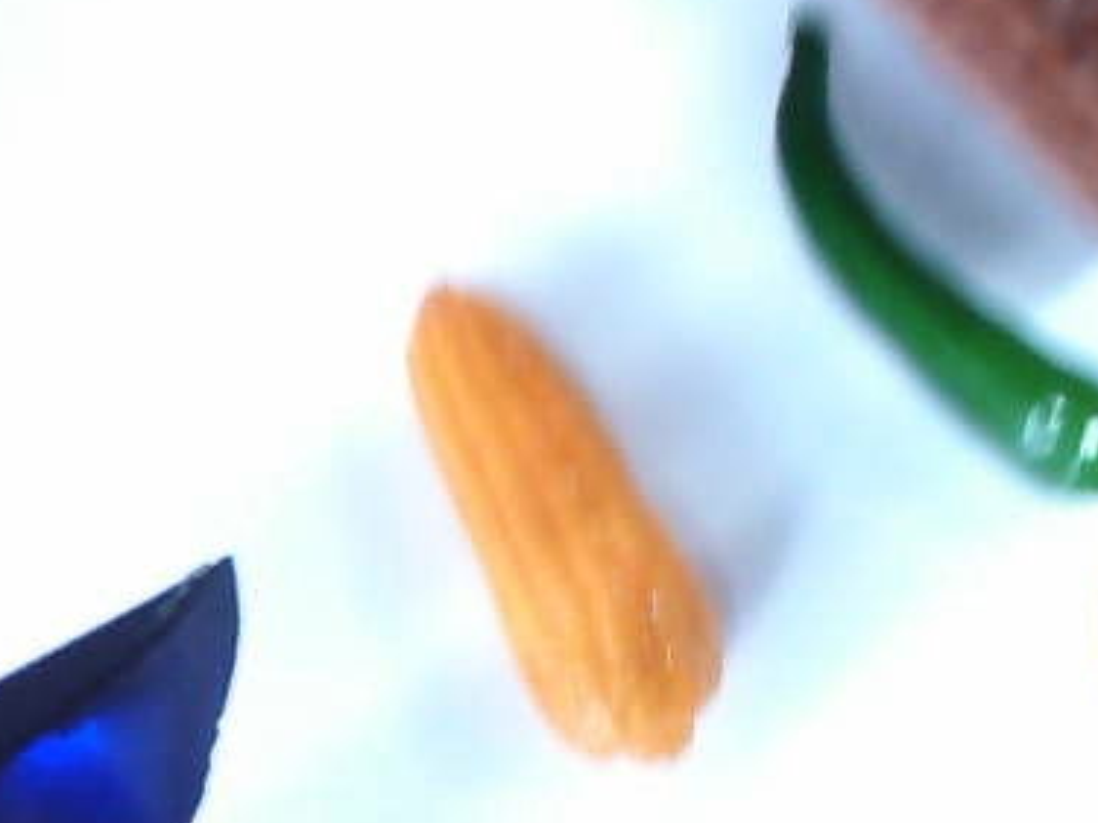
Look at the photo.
Looking at the picture, what's the actual width of the corn @ [610, 622]?
(1) 0.085 m
(2) 0.040 m
2
How much distance separates the camera from the corn @ [610, 622]?
(1) 0.179 m
(2) 0.303 m
2
If you measured the corn @ [610, 622] with a tape, what would you get along its longest side?
(1) 0.130 m
(2) 0.089 m
(3) 0.060 m
(4) 0.191 m
1
